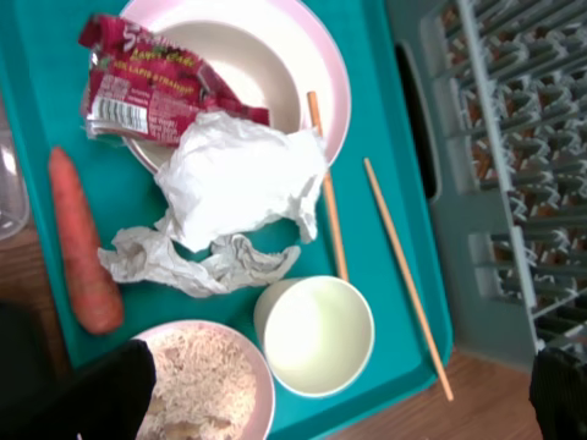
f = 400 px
With y growing downward, would a filter keeping objects whose y is smaller than the y of the red wrapper keep the orange carrot?
no
If this picture were rotated 90 degrees counterclockwise, which of the orange carrot or the red wrapper would be further left?
the red wrapper
Which side edge of the image is the orange carrot not close to, right or left?
right
For a narrow frame that holds only half the photo, left or right, which half should go in so the orange carrot is excluded?
right
To approach the red wrapper from its side facing toward the gripper, should you come in from the right or left, in the camera's view?
right
